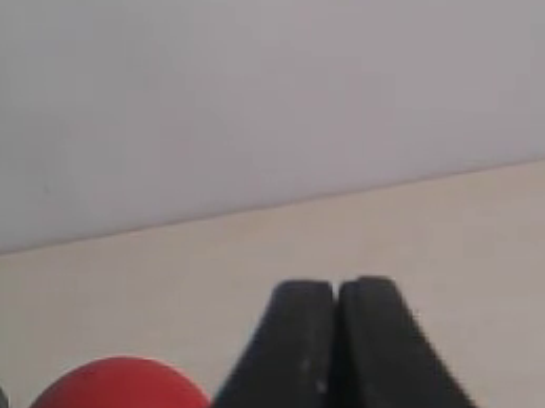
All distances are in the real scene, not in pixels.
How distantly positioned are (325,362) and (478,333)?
1.444ft

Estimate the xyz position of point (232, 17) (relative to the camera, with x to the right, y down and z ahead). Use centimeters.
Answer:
(-2.6, -12.0, 66.5)

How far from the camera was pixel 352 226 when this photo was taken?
662 millimetres

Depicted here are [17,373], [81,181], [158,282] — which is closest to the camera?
[17,373]

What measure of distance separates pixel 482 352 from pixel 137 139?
12.11 inches

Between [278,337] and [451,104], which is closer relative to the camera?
[278,337]

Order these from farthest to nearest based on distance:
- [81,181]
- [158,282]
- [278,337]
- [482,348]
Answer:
[81,181] > [158,282] > [482,348] > [278,337]

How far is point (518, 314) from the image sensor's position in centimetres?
53.0

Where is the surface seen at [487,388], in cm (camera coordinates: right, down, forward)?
(9.8, 8.3, 48.5)

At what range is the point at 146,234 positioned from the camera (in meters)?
0.736

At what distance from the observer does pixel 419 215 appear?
2.139ft

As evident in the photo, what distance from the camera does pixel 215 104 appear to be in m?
0.699

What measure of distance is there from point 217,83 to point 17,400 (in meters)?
0.232

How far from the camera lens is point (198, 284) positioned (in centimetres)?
64.9

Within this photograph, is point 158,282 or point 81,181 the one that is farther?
point 81,181

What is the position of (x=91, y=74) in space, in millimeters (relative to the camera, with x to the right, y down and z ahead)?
(-121, -87, 698)

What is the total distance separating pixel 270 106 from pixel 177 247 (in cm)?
11.2

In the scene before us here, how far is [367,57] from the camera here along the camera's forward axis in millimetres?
668

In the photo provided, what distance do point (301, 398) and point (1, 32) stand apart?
2.095 ft

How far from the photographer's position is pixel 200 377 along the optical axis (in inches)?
21.97

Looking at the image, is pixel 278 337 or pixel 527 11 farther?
pixel 527 11

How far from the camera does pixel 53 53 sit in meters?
0.693
